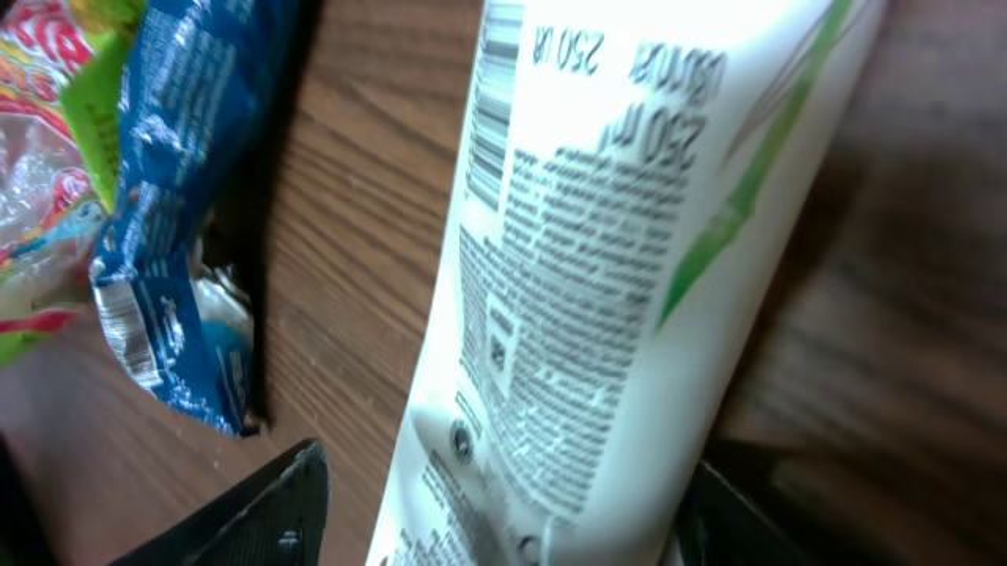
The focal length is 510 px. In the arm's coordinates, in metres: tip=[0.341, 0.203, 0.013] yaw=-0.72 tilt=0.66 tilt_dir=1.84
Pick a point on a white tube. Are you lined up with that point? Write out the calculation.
White tube: at (655, 104)
Where the gripper would land, going straight down: (497, 467)
Error right in the picture ≈ 0.034 m
Error up in the picture ≈ 0.057 m
Picture right, in the arm's axes = (cos(yaw), sin(yaw)) = (cos(-0.72), sin(-0.72)) = (0.752, -0.659)
Picture up, in the arm's axes = (-sin(yaw), cos(yaw)) = (0.659, 0.752)
Move = error right * picture right + error up * picture up = 0.034 * (0.752, -0.659) + 0.057 * (0.659, 0.752) = (0.063, 0.020) m
New position = tip + move = (0.341, 0.203) + (0.063, 0.020) = (0.404, 0.223) m
Length of the move = sqrt(0.063^2 + 0.020^2) = 0.066 m
Lined up (within 0.02 m)? 0.066 >= 0.02, so no
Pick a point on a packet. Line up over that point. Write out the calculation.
Packet: at (208, 54)
Where the gripper would land, going straight down: (497, 467)
Error right in the picture ≈ -0.093 m
Error up in the picture ≈ 0.091 m
Picture right, in the arm's axes = (cos(yaw), sin(yaw)) = (cos(-0.72), sin(-0.72)) = (0.752, -0.659)
Picture up, in the arm's axes = (-sin(yaw), cos(yaw)) = (0.659, 0.752)
Move = error right * picture right + error up * picture up = -0.093 * (0.752, -0.659) + 0.091 * (0.659, 0.752) = (-0.010, 0.130) m
New position = tip + move = (0.341, 0.203) + (-0.010, 0.130) = (0.331, 0.333) m
Length of the move = sqrt((-0.010)^2 + 0.130^2) = 0.130 m
Lined up to begin with (within 0.02 m)? 0.130 >= 0.02, so no
